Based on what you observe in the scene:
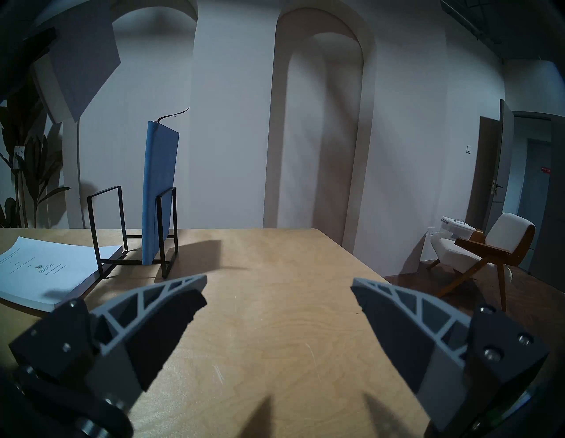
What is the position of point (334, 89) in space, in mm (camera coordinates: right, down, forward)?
(436, -1027, 1604)

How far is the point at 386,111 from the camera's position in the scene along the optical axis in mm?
1559

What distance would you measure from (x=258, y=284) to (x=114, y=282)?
23.7cm

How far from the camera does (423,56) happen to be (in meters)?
1.53

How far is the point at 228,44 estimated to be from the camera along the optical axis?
1.17 meters

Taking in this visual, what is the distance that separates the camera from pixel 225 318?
0.27m

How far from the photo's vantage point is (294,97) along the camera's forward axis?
5.058 ft

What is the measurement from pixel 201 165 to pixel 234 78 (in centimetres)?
57.3

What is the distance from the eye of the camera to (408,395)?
0.17 m

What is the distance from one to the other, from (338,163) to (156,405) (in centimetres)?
183.9

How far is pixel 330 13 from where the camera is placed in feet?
4.67

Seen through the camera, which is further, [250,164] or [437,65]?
[437,65]

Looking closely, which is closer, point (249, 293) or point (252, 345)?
point (252, 345)

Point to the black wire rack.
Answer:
(134, 232)

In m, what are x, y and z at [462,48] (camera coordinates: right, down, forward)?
(2.201, -2.066, 1.885)

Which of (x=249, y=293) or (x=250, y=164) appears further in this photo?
(x=250, y=164)

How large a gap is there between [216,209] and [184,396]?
130.4 cm

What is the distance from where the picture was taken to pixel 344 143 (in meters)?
1.74
